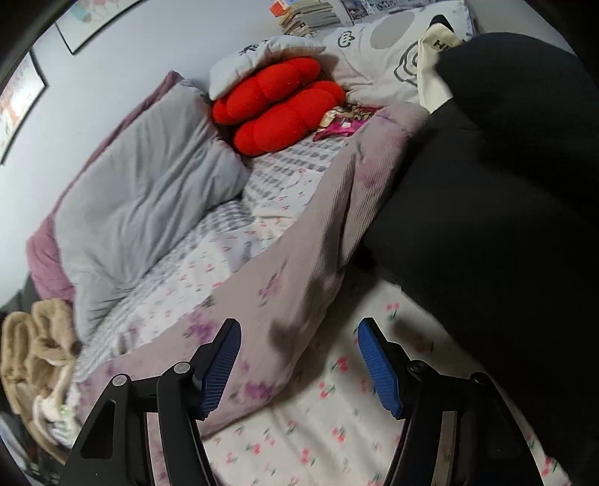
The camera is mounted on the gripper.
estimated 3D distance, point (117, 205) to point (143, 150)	7 inches
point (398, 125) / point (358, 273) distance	5 inches
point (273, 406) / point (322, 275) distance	6 inches
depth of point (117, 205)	19 inches
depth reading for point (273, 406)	7 inches
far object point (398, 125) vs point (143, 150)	point (143, 150)
